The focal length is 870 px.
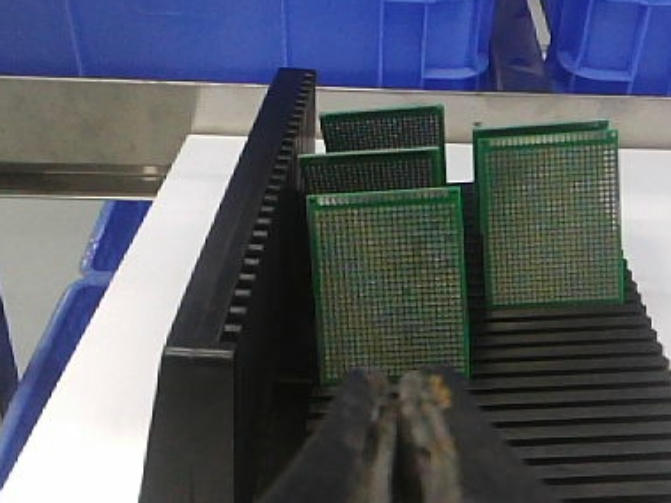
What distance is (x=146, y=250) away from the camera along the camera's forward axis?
47.9 cm

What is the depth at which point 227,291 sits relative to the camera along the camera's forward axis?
0.279 meters

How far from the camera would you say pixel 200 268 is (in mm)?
290

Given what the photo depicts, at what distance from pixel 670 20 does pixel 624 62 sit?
0.040 metres

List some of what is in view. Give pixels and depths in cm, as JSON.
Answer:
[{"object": "rack", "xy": [586, 410], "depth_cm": 31.9}]

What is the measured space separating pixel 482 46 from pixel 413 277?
308 mm

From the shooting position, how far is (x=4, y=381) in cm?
93.3

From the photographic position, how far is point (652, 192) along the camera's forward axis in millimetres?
541

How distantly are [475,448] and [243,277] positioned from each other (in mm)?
198

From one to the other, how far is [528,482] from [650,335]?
289 mm

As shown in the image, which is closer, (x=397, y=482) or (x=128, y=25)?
(x=397, y=482)

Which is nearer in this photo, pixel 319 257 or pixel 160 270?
pixel 319 257

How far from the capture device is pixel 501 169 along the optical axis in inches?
14.50

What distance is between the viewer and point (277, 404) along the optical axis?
1.117ft

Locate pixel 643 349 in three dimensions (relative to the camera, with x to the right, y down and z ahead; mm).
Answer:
(124, 40, 345)

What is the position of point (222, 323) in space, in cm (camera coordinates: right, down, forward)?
(-3.4, 2.1, 26.4)

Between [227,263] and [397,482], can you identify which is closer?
[397,482]

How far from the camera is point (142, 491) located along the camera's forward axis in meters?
0.273
